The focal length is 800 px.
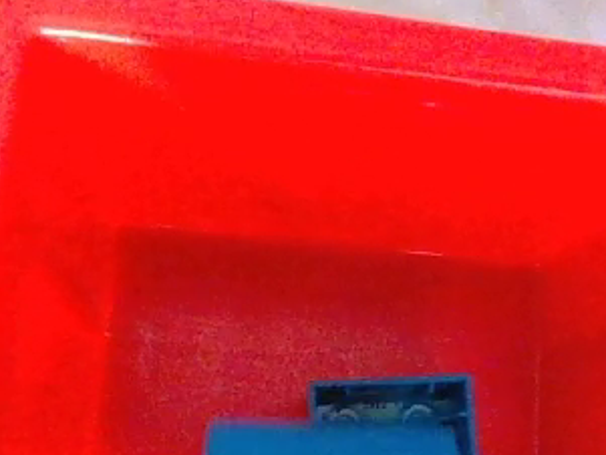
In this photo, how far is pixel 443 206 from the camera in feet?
0.49

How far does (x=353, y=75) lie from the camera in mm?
111

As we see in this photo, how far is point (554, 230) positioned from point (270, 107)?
6.9 cm

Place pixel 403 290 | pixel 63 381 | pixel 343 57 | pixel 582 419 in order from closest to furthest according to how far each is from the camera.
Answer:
pixel 343 57
pixel 63 381
pixel 582 419
pixel 403 290

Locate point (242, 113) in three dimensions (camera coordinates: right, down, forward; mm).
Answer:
(-9, -16, 119)

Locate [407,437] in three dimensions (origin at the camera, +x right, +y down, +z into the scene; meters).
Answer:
(0.016, 0.032, 0.117)

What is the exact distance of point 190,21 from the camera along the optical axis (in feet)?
0.35

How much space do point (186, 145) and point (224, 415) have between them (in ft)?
0.21

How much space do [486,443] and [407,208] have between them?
58mm

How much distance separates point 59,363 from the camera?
13.1 cm

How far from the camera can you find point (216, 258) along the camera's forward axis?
177 mm

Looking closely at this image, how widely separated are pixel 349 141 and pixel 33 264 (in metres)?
0.05

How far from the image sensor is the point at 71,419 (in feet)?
0.47

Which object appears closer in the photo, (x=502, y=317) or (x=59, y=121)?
(x=59, y=121)

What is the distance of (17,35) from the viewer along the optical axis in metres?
0.10

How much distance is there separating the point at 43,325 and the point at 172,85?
0.04 metres

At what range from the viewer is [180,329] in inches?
6.76

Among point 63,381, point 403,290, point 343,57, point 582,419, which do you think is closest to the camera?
point 343,57

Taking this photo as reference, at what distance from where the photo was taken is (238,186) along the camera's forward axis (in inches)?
5.63

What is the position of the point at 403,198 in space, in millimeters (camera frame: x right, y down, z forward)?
(19, -5, 147)

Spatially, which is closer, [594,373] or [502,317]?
[594,373]

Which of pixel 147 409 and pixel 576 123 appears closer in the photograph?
pixel 576 123

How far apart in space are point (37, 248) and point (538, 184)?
0.08 m
